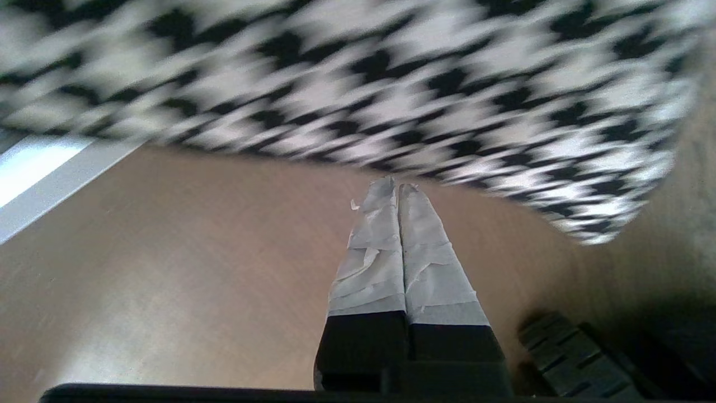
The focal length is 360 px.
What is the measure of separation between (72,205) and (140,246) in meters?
0.048

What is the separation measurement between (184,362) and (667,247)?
498mm

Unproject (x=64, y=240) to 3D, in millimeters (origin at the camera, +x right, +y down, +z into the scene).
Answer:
(-201, 24, 245)

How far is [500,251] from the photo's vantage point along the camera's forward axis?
338mm

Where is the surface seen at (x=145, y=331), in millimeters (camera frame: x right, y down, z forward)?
(-172, 101, 290)

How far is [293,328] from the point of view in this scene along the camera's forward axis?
1.057 feet

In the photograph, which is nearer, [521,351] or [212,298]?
[212,298]

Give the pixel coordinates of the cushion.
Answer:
(358, 84)

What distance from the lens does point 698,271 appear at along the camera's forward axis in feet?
1.365

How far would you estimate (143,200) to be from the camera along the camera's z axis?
0.807 ft

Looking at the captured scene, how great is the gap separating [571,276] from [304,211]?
286 millimetres

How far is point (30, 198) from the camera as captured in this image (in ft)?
0.591

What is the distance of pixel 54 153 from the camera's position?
0.547 feet

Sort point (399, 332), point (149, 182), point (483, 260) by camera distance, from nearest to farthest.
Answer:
point (399, 332)
point (149, 182)
point (483, 260)

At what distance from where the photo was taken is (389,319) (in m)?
0.079

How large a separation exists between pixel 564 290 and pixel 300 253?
28.2 centimetres

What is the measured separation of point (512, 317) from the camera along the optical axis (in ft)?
1.247

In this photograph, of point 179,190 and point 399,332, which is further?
point 179,190
